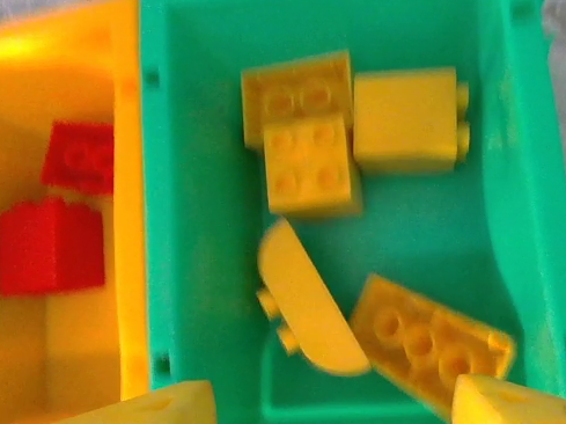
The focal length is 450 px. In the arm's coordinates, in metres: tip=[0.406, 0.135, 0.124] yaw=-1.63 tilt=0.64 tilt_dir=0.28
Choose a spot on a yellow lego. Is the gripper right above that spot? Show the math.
Yellow lego: at (418, 343)
Where the gripper would land: (383, 356)
Gap right in the picture ≈ 0.014 m
Gap up in the picture ≈ 0.005 m
Picture right, in the arm's axes = (cos(yaw), sin(yaw)) = (cos(-1.63), sin(-1.63)) = (-0.059, -0.998)
Picture up, in the arm's axes = (-sin(yaw), cos(yaw)) = (0.998, -0.059)
Move = gap right × picture right + gap up × picture up = 0.014 × (-0.059, -0.998) + 0.005 × (0.998, -0.059) = (0.004, -0.014) m
New position = tip + move = (0.406, 0.135) + (0.004, -0.014) = (0.410, 0.121) m
Length of the move = √(0.004² + (-0.014)²) = 0.015 m
Lined up (within 0.02 m)? 0.015 < 0.02, so yes
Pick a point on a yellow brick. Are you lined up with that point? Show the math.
Yellow brick: at (310, 169)
Where the gripper would land: (383, 356)
Gap right in the picture ≈ -0.021 m
Gap up in the picture ≈ 0.068 m
Picture right, in the arm's axes = (cos(yaw), sin(yaw)) = (cos(-1.63), sin(-1.63)) = (-0.059, -0.998)
Picture up, in the arm's axes = (-sin(yaw), cos(yaw)) = (0.998, -0.059)
Move = gap right × picture right + gap up × picture up = -0.021 × (-0.059, -0.998) + 0.068 × (0.998, -0.059) = (0.069, 0.017) m
New position = tip + move = (0.406, 0.135) + (0.069, 0.017) = (0.475, 0.152) m
Length of the move = √(0.069² + 0.017²) = 0.071 m
Lined up (within 0.02 m)? 0.071 ≥ 0.02, so no
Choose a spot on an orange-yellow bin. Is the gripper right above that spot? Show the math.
Orange-yellow bin: at (41, 360)
Where the gripper would land: (383, 356)
Gap right in the picture ≈ -0.174 m
Gap up in the picture ≈ -0.006 m
Picture right, in the arm's axes = (cos(yaw), sin(yaw)) = (cos(-1.63), sin(-1.63)) = (-0.059, -0.998)
Picture up, in the arm's axes = (-sin(yaw), cos(yaw)) = (0.998, -0.059)
Move = gap right × picture right + gap up × picture up = -0.174 × (-0.059, -0.998) + (-0.006) × (0.998, -0.059) = (0.004, 0.174) m
New position = tip + move = (0.406, 0.135) + (0.004, 0.174) = (0.410, 0.309) m
Length of the move = √(0.004² + 0.174²) = 0.174 m
Lined up (within 0.02 m)? 0.174 ≥ 0.02, so no
